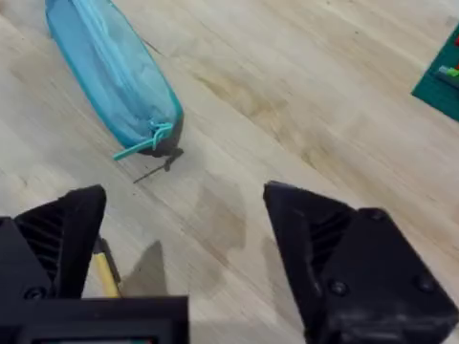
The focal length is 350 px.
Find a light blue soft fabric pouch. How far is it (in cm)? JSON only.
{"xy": [120, 77], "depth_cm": 31.8}
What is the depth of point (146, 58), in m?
0.351
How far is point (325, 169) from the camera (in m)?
0.361
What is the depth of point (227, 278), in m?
0.328
